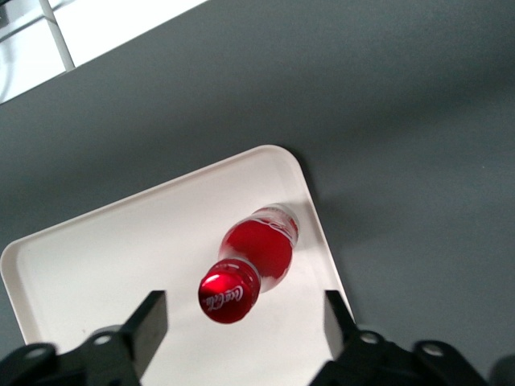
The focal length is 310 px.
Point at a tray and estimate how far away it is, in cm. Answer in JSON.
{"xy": [76, 277], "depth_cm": 35.5}
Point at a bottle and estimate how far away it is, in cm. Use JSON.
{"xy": [256, 248], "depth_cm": 19.2}
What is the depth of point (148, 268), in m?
0.344
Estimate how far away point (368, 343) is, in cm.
9.5
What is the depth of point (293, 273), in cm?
32.4
